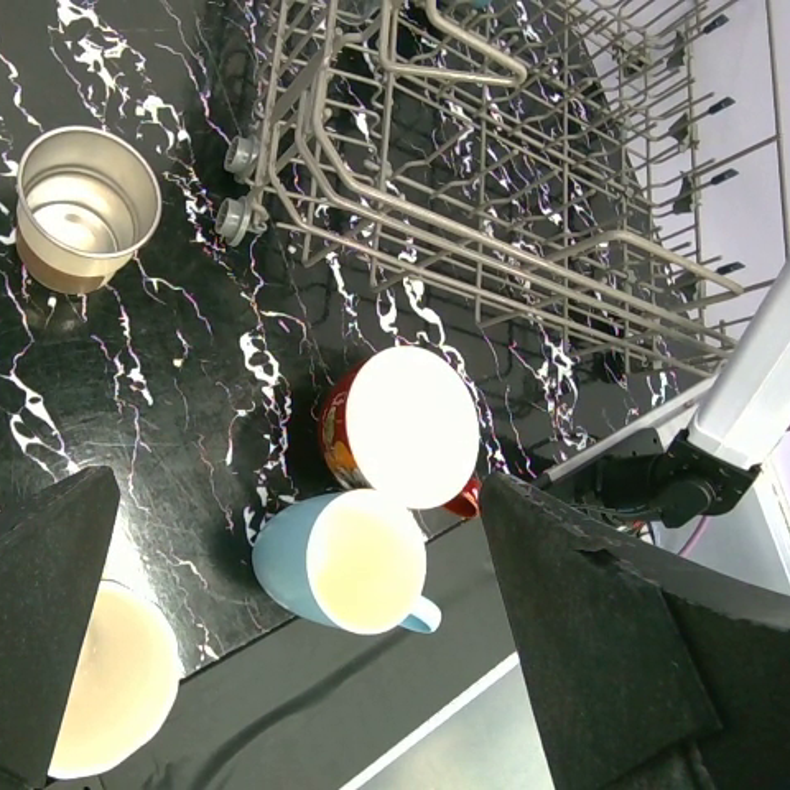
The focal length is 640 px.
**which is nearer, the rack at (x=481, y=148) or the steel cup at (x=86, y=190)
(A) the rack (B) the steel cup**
B

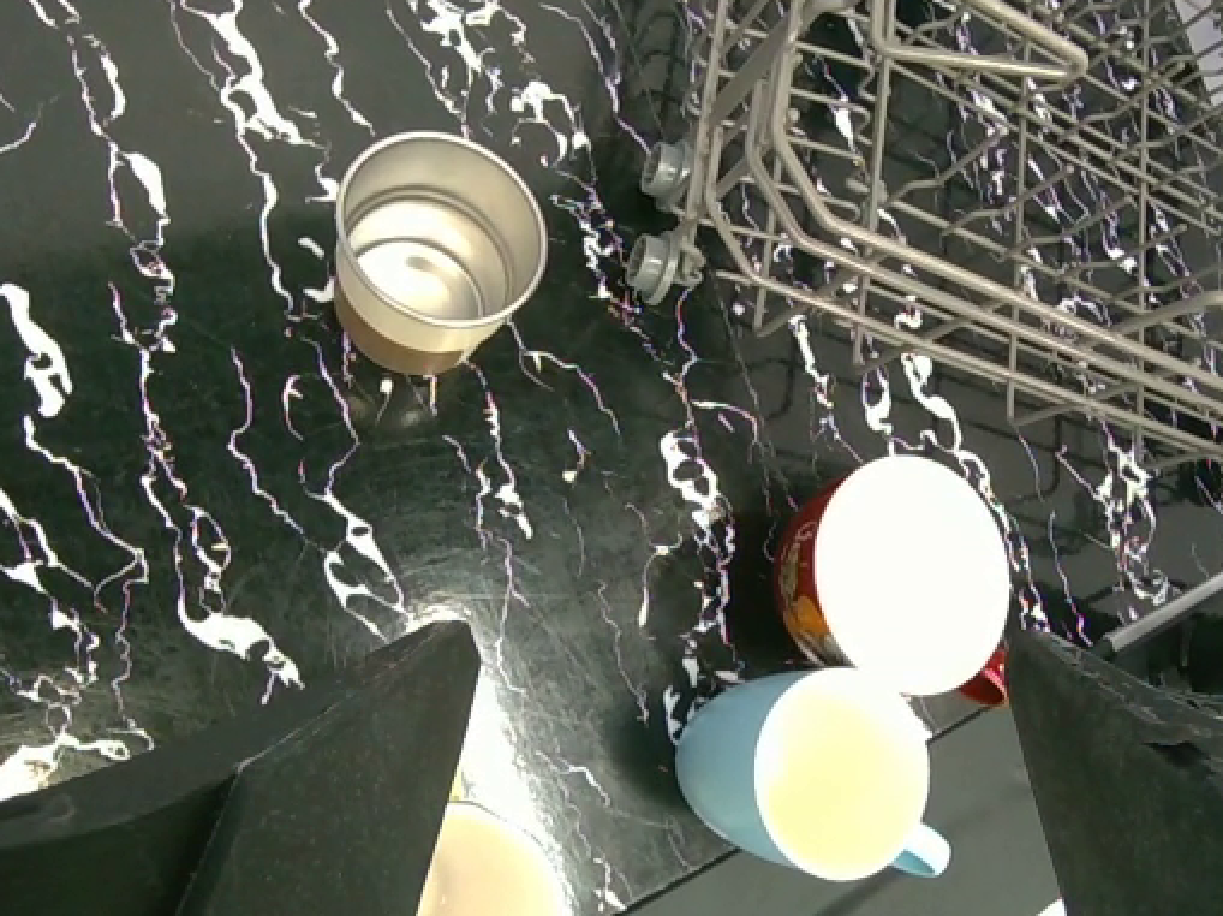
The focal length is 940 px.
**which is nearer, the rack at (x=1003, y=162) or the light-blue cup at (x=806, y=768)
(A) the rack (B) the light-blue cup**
B

